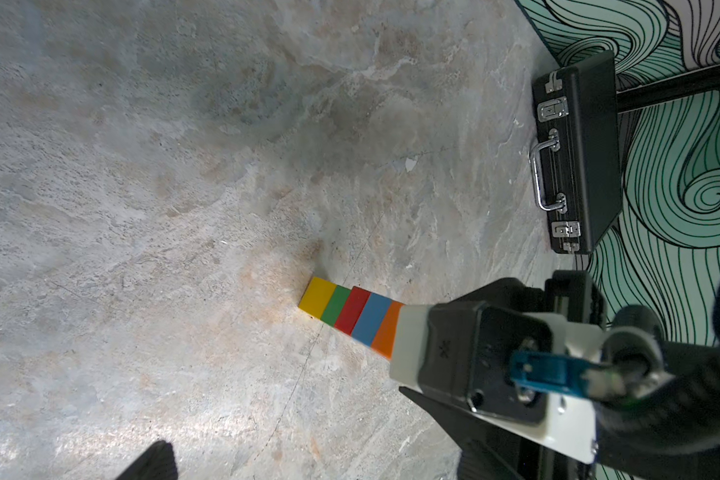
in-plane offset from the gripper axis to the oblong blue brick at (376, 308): right 4 cm, down 3 cm
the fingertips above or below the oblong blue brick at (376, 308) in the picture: below
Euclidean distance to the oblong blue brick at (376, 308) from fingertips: 13 cm
